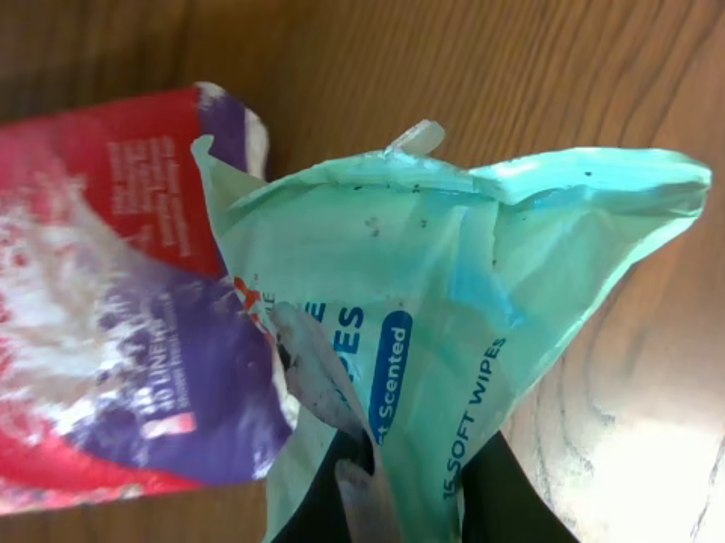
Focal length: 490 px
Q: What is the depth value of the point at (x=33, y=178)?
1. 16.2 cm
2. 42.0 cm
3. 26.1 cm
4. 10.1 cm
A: 1
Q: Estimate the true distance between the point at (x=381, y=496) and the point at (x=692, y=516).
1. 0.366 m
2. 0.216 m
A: 2
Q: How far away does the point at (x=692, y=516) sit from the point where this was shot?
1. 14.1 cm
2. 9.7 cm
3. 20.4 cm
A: 3
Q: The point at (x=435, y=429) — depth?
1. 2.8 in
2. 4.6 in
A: 1
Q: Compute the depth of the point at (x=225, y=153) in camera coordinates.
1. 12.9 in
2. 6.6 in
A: 2
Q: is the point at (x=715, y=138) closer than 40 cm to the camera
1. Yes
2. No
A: 1
